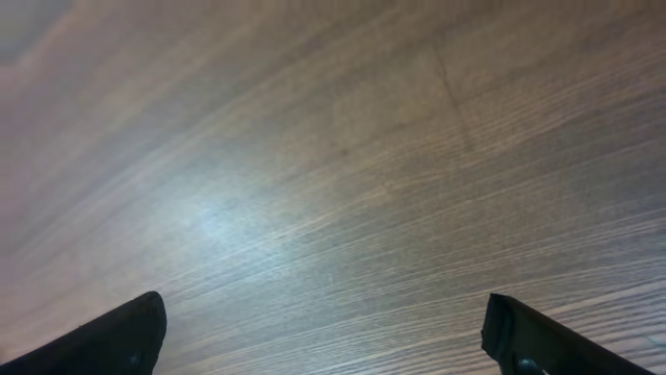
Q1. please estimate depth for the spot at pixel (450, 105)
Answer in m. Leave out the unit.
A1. 0.267

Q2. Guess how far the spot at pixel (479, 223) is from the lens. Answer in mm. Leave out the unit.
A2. 260

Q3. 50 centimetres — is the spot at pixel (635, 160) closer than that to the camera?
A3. yes

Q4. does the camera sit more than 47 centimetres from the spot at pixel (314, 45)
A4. no

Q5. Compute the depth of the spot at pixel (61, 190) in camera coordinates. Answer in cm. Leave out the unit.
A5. 43.2

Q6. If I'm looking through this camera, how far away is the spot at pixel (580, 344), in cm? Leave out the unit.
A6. 6.5

